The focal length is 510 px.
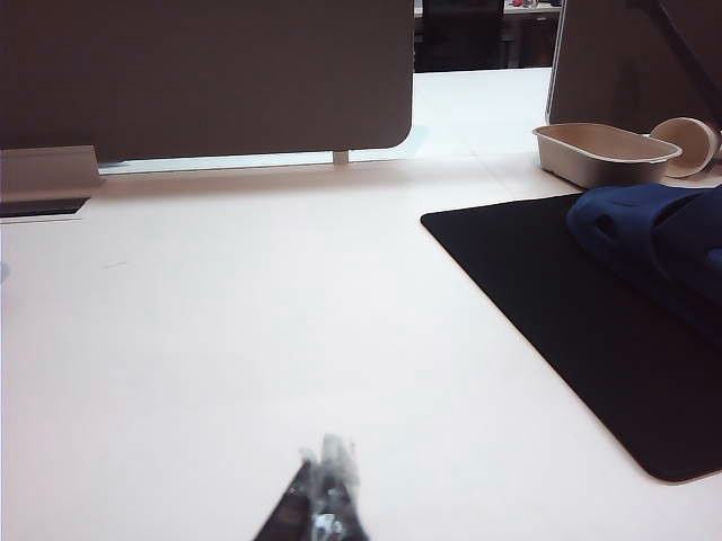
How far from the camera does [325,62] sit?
0.671 meters

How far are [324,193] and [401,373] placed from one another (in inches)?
14.06

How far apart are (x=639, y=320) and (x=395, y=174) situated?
0.398m

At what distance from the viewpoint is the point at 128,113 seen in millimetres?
679

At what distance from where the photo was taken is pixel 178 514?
260mm

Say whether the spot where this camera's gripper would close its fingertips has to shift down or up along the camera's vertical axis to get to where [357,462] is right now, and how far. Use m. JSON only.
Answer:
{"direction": "down", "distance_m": 0.070}

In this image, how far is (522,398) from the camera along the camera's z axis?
326mm

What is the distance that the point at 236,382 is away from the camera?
34.4cm

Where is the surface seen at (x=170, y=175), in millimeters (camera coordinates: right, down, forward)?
(-278, -132, 727)

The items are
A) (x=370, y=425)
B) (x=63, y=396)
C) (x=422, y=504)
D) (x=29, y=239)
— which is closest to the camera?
(x=422, y=504)

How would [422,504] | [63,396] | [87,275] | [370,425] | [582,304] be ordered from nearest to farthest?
[422,504]
[370,425]
[63,396]
[582,304]
[87,275]

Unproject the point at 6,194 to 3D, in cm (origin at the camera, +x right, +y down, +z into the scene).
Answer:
(-47.4, -9.8, 67.4)

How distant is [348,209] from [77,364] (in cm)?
33.0

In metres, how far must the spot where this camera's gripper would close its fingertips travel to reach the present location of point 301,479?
0.198

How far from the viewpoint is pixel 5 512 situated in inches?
10.29

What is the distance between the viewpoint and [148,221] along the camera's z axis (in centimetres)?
58.8

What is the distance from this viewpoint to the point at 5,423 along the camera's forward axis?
0.317 metres

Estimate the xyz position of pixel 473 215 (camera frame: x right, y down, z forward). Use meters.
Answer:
(0.118, -0.059, 0.573)

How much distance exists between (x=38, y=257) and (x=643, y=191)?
1.921ft

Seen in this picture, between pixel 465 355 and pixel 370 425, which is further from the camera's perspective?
pixel 465 355

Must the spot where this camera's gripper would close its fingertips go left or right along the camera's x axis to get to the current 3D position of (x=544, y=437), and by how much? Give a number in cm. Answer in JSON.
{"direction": "right", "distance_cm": 11.1}

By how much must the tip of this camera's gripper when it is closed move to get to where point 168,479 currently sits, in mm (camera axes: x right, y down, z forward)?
(-98, 77, 183)

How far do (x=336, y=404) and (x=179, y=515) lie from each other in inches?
4.20

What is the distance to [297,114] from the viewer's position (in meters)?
0.702

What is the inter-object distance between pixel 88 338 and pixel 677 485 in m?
0.398

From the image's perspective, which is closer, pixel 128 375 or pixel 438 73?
pixel 128 375
